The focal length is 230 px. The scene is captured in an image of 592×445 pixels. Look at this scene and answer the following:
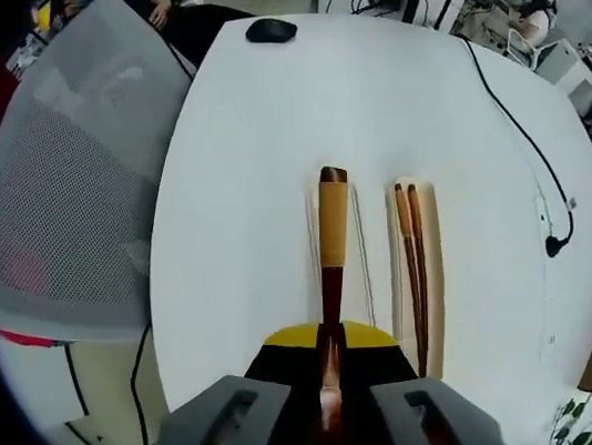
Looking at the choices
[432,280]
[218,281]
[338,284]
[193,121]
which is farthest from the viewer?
[193,121]

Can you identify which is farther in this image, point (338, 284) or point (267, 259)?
point (267, 259)

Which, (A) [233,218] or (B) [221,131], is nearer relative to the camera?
(A) [233,218]

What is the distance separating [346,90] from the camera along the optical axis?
296 mm

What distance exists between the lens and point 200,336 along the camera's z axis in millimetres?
229

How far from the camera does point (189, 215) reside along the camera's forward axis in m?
0.264

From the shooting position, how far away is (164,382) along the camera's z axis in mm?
216

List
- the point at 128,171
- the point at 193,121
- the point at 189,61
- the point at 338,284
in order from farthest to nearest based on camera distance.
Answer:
the point at 189,61 > the point at 193,121 > the point at 128,171 > the point at 338,284

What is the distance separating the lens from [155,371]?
224 mm

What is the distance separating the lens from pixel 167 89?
307 millimetres

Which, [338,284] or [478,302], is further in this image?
[478,302]

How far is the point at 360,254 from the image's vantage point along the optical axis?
0.238 metres

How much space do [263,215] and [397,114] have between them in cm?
22.8

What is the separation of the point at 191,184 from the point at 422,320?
31.2 cm

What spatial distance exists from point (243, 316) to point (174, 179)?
19.3cm

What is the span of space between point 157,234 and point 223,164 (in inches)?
4.82

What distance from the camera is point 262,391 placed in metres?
0.056

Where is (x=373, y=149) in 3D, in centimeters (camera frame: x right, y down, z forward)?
(9.4, -9.1, 26.9)

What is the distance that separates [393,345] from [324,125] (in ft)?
0.876

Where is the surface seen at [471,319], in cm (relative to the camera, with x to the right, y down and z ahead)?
(20.9, 12.1, 20.8)

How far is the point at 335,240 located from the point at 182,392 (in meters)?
0.279

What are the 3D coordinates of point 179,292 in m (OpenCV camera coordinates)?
(-0.139, 0.081, 0.243)

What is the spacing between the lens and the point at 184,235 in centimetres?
25.8
